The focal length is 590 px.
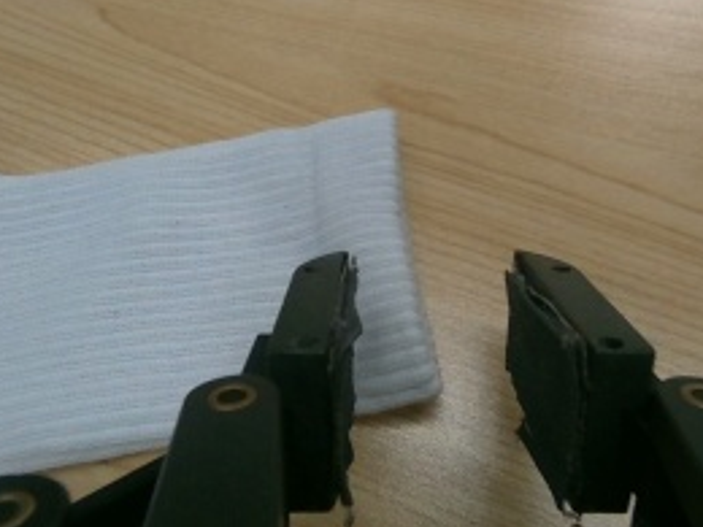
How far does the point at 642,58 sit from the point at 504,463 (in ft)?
0.36

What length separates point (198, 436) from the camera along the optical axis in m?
0.06

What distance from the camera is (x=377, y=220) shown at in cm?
13.3

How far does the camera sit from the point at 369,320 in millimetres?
118

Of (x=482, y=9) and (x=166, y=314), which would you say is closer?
(x=166, y=314)

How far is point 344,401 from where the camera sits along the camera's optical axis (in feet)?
0.26

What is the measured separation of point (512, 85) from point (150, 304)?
10.6 centimetres

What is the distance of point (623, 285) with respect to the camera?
126mm

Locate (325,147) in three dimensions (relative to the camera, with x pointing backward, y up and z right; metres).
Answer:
(-0.149, 0.029, -0.006)

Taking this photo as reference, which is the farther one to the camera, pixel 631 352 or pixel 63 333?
pixel 63 333

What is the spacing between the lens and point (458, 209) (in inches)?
5.44

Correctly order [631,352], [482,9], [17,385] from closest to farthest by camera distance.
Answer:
1. [631,352]
2. [17,385]
3. [482,9]

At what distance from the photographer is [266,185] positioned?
5.77 inches

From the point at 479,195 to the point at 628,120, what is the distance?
44 millimetres

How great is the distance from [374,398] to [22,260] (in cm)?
9.3

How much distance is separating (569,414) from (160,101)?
0.14 metres

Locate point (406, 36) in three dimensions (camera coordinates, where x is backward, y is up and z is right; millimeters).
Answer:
(-163, 63, 16)

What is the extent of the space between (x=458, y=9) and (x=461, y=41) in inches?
0.49

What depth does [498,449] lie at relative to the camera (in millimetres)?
115

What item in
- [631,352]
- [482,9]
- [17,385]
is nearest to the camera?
[631,352]

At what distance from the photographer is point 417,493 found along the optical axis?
11.3cm

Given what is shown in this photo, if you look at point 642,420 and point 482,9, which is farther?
point 482,9

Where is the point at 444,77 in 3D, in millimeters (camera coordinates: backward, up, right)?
(-155, 50, 25)
